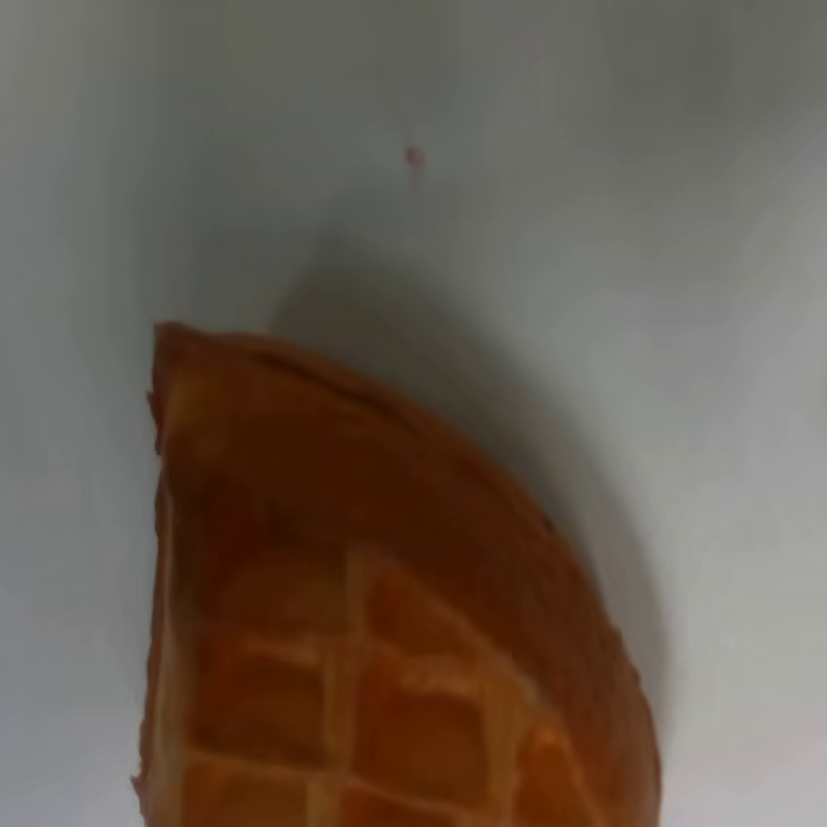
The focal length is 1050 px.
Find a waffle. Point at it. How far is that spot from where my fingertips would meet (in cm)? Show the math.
Where the fingertips would meet: at (426, 676), depth ≈ 12.0 cm
Waffle: at (388, 650), depth ≈ 12.9 cm
Ahead = object depth - fingertip depth = 12.9 - 12.0 = 0.9 cm
Right of the fingertips ≈ -0.5 cm
Down from the fingertips ≈ -0.1 cm
Distance = sqrt(ahead^2 + right^2 + down^2) = sqrt(0.9^2 + (-0.5)^2 + (-0.1)^2) = 1.0 cm
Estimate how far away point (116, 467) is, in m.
0.153
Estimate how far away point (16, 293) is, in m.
0.143
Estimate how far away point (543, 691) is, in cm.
12.8
